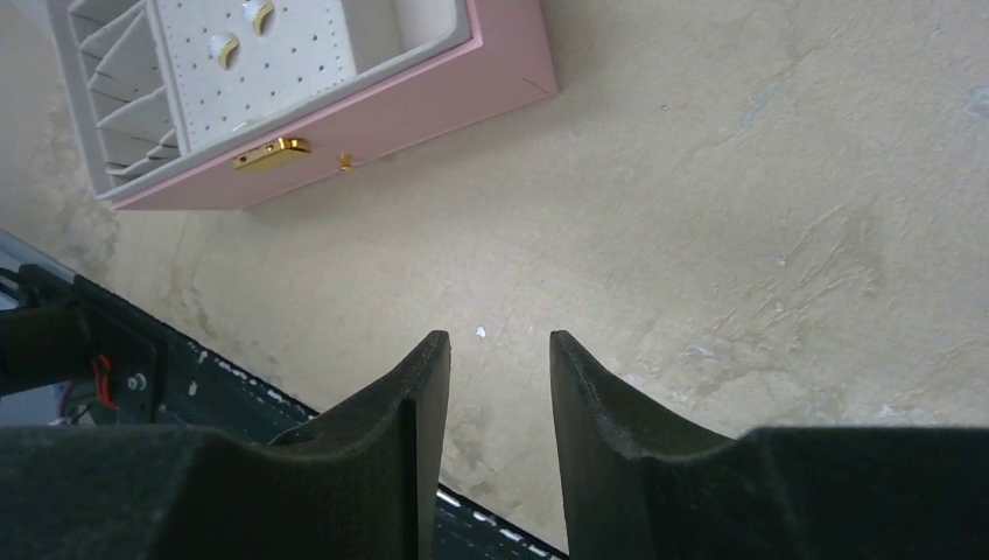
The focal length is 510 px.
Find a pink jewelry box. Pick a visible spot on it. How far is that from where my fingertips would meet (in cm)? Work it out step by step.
Where the fingertips would meet: pixel (498, 340), depth ≈ 15.0 cm
Pink jewelry box: pixel (430, 76), depth ≈ 18.0 cm
Ahead = object depth - fingertip depth = 18.0 - 15.0 = 3.0 cm
Right of the fingertips ≈ -2.4 cm
Down from the fingertips ≈ -9.1 cm
Straight-line distance = sqrt(ahead^2 + right^2 + down^2) = sqrt(3.0^2 + (-2.4)^2 + (-9.1)^2) = 9.9 cm
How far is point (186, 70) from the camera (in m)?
0.230
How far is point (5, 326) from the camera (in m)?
0.364
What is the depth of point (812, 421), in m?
0.207
